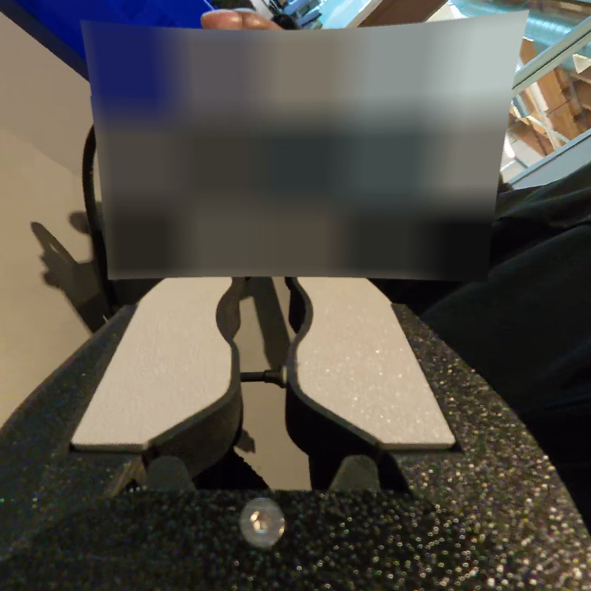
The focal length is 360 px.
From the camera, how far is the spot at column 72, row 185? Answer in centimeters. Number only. 19.9
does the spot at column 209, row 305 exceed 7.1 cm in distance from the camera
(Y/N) Y
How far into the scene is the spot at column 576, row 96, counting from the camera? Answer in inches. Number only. 175.0
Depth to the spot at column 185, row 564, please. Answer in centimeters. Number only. 4.7
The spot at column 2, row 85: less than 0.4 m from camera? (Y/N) Y
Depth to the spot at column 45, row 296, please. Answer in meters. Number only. 0.156
